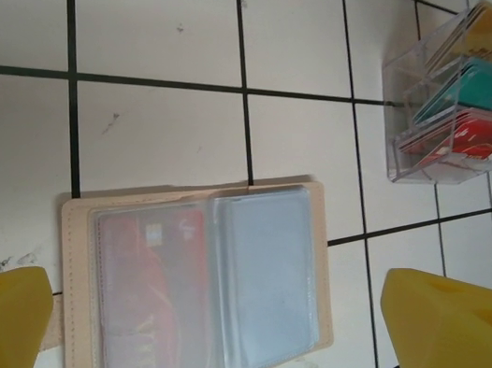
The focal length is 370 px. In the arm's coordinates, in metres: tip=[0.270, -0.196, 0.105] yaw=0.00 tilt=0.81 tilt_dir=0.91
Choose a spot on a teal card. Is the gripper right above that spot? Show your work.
Teal card: pixel (475, 88)
Spot straight below the gripper: (110, 249)
Error right in the picture ~ 0.234 m
Error up in the picture ~ 0.102 m
Picture right, in the arm's axes = (cos(yaw), sin(yaw)) = (cos(0.00), sin(0.00)) = (1.000, 0.000)
Picture up, in the arm's axes = (-sin(yaw), cos(yaw)) = (0.000, 1.000)
Move = error right * picture right + error up * picture up = 0.234 * (1.000, 0.000) + 0.102 * (0.000, 1.000) = (0.234, 0.102) m
Goal = tip + move = (0.270, -0.196) + (0.234, 0.102) = (0.504, -0.094) m
Length of the move = sqrt(0.234**2 + 0.102**2) = 0.255 m
Lined up (within 0.02 m)? 0.255 >= 0.02, so no
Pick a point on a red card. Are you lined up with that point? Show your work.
Red card: pixel (149, 290)
Spot straight below the gripper: (110, 249)
Error right in the picture ~ 0.020 m
Error up in the picture ~ -0.020 m
Picture right, in the arm's axes = (cos(yaw), sin(yaw)) = (cos(0.00), sin(0.00)) = (1.000, 0.000)
Picture up, in the arm's axes = (-sin(yaw), cos(yaw)) = (0.000, 1.000)
Move = error right * picture right + error up * picture up = 0.020 * (1.000, 0.000) + (-0.020) * (0.000, 1.000) = (0.020, -0.020) m
Goal = tip + move = (0.270, -0.196) + (0.020, -0.020) = (0.290, -0.216) m
Length of the move = sqrt(0.020**2 + (-0.020)**2) = 0.028 m
Lined up (within 0.02 m)? 0.028 >= 0.02, so no
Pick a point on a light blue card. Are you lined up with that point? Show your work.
Light blue card: pixel (269, 283)
Spot straight below the gripper: (110, 249)
Error right in the picture ~ 0.091 m
Error up in the picture ~ -0.023 m
Picture right, in the arm's axes = (cos(yaw), sin(yaw)) = (cos(0.00), sin(0.00)) = (1.000, 0.000)
Picture up, in the arm's axes = (-sin(yaw), cos(yaw)) = (0.000, 1.000)
Move = error right * picture right + error up * picture up = 0.091 * (1.000, 0.000) + (-0.023) * (0.000, 1.000) = (0.091, -0.023) m
Goal = tip + move = (0.270, -0.196) + (0.091, -0.023) = (0.361, -0.219) m
Length of the move = sqrt(0.091**2 + (-0.023)**2) = 0.094 m
Lined up (within 0.02 m)? 0.094 >= 0.02, so no
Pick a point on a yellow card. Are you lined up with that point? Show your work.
Yellow card: pixel (475, 28)
Spot straight below the gripper: (110, 249)
Error right in the picture ~ 0.220 m
Error up in the picture ~ 0.139 m
Picture right, in the arm's axes = (cos(yaw), sin(yaw)) = (cos(0.00), sin(0.00)) = (1.000, 0.000)
Picture up, in the arm's axes = (-sin(yaw), cos(yaw)) = (0.000, 1.000)
Move = error right * picture right + error up * picture up = 0.220 * (1.000, 0.000) + 0.139 * (0.000, 1.000) = (0.220, 0.139) m
Goal = tip + move = (0.270, -0.196) + (0.220, 0.139) = (0.490, -0.057) m
Length of the move = sqrt(0.220**2 + 0.139**2) = 0.260 m
Lined up (within 0.02 m)? 0.260 >= 0.02, so no
